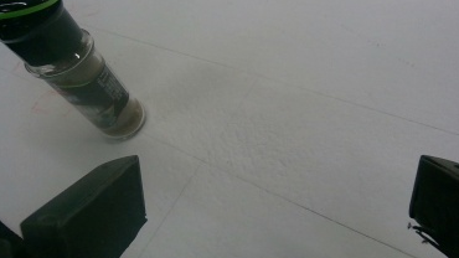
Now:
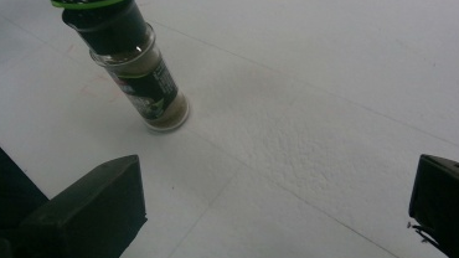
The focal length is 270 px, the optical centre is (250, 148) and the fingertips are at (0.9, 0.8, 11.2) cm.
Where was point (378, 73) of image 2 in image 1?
[327, 58]
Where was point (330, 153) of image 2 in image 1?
[286, 140]
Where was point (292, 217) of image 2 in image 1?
[254, 207]
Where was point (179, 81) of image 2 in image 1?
[131, 86]
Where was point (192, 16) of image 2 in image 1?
[142, 21]
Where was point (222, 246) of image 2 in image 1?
[187, 244]
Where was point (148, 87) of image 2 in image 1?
[95, 95]
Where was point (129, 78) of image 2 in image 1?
[72, 88]
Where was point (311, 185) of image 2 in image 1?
[271, 173]
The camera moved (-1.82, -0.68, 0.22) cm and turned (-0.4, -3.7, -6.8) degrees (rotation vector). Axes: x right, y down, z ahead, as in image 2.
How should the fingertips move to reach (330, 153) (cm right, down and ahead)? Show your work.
Match in image 1: (286, 140)
Lens distortion: small
Corrected for the turn = (286, 140) rotated by (0.4, 3.7, 6.8) degrees = (305, 143)
Disparity in x = 305 - 330 = -25 px
Pixels from centre = 305 - 250 = 55 px
Depth = (focal length × move right - pixels from centre × move ahead) / disparity = (270 × (-1.82) - 55 × 0.22) / (-25) = (-491.4 - 12.1) / (-25) = -503.5 / (-25) = 20.1 cm
Right of the camera = (x - centre x) × depth / focal length = (330 - 250) × 20.1 / 270 = 6.0 cm
Down from the camera = (y - centre y) × depth / focal length = (153 - 148) × 20.1 / 270 = 0.4 cm
From the fingertips = (right, down, depth) - fingertips = (6.0, 0.4, 20.1) - (0.9, 0.8, 11.2) = (5.1, -0.4, 8.9) cm
If I closed now, would that point be between the fingertips? no
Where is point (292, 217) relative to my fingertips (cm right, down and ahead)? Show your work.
Match in image 1: (254, 207)
Lens distortion: small
Corrected for the turn = (254, 207) rotated by (0.4, 3.7, 6.8) degrees = (265, 206)
Disparity in x = 265 - 292 = -27 px
Pixels from centre = 265 - 250 = 15 px
Depth = (focal length × move right - pixels from centre × move ahead) / disparity = (270 × (-1.82) - 15 × 0.22) / (-27) = (-491.4 - 3.3) / (-27) = -494.7 / (-27) = 18.3 cm
Right of the camera = (x - centre x) × depth / focal length = (292 - 250) × 18.3 / 270 = 2.8 cm
Down from the camera = (y - centre y) × depth / focal length = (217 - 148) × 18.3 / 270 = 4.7 cm
From the fingertips = (right, down, depth) - fingertips = (2.8, 4.7, 18.3) - (0.9, 0.8, 11.2) = (1.9, 3.9, 7.1) cm
If I closed now, would that point be between the fingertips? no
